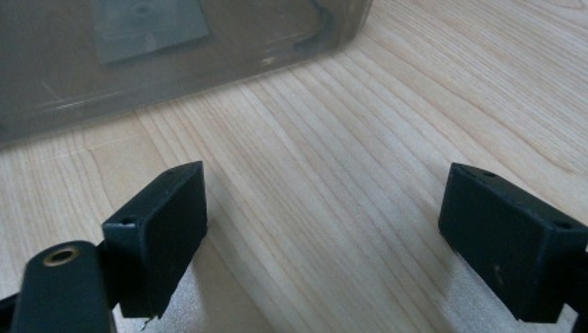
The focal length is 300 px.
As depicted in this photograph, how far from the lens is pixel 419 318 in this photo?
0.088 m

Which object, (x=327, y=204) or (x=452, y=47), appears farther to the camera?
(x=452, y=47)

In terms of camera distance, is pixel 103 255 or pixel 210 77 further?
pixel 210 77

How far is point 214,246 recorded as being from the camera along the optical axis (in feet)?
0.323

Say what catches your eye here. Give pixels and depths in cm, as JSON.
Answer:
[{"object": "bin", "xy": [172, 47], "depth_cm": 14.0}]

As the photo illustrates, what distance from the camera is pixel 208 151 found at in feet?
0.378

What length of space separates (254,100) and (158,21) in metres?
0.068

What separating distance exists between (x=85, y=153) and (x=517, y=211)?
139mm

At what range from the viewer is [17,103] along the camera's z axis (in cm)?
12.5

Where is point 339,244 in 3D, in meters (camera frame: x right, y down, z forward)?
(0.015, 0.026, 0.098)

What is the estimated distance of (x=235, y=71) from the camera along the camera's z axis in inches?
5.26

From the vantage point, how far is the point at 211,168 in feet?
0.367

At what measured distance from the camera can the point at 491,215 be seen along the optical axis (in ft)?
0.234

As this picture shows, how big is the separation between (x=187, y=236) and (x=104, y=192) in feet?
0.170

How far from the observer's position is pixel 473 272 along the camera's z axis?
94mm

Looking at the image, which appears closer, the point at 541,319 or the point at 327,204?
the point at 541,319

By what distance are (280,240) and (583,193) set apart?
0.108 metres

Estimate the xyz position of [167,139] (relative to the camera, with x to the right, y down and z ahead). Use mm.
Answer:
(-50, -10, 118)
